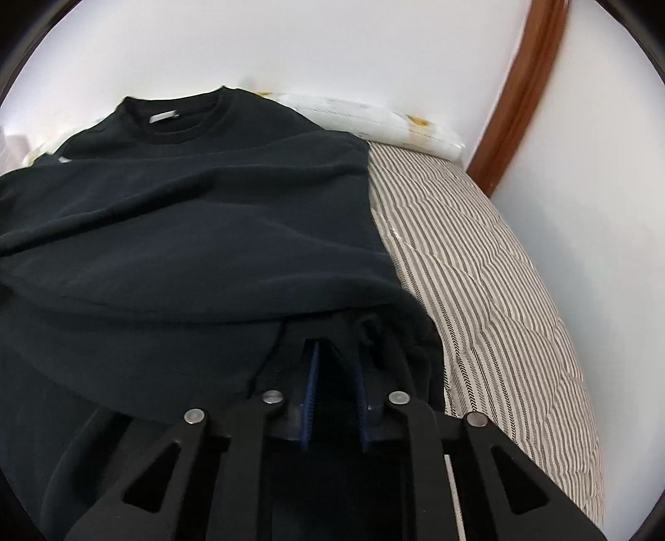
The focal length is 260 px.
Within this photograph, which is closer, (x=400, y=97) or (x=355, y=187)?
(x=355, y=187)

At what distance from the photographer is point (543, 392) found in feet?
0.468

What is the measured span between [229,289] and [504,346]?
0.188 metres

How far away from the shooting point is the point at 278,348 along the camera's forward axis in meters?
0.112

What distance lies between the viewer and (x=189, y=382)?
9.1 centimetres

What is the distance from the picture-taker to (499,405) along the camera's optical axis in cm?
13.2

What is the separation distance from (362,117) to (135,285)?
0.324 meters

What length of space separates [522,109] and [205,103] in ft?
1.606

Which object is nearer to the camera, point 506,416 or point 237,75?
point 506,416

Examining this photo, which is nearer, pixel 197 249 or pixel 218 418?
pixel 218 418

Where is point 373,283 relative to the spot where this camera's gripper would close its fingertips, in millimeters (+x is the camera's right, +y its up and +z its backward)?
(17, 36, -2)

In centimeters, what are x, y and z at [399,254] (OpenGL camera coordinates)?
(4.7, 2.2, -19.5)

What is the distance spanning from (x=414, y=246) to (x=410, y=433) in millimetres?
166

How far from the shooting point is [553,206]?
0.975ft

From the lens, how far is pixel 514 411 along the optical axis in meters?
0.131

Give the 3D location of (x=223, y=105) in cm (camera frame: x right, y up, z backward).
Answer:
(-13.5, 20.8, -23.2)

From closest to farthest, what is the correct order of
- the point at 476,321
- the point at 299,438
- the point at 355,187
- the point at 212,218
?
the point at 299,438, the point at 212,218, the point at 476,321, the point at 355,187

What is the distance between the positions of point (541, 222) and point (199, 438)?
19.05 inches

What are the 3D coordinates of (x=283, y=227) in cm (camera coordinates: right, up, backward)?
(-3.4, 3.4, -15.6)

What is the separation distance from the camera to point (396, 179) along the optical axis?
0.886ft

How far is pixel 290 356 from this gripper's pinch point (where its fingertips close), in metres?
0.029

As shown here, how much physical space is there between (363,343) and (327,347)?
0.017m

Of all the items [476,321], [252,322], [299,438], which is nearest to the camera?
[299,438]

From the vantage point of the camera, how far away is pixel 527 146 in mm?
321

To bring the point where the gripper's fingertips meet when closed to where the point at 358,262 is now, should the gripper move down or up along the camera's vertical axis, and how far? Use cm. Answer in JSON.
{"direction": "up", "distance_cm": 4.8}

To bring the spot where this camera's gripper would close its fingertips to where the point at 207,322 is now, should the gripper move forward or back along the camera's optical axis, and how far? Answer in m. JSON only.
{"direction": "back", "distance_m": 0.022}

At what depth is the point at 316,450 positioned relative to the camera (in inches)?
3.61
